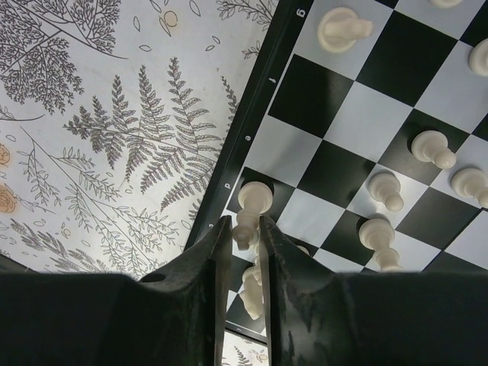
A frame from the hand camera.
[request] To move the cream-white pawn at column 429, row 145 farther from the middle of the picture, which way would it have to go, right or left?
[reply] right
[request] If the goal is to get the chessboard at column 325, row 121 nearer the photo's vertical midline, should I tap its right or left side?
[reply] right
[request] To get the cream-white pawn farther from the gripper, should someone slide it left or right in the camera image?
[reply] right
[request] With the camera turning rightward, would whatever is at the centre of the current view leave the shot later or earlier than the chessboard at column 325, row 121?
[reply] earlier
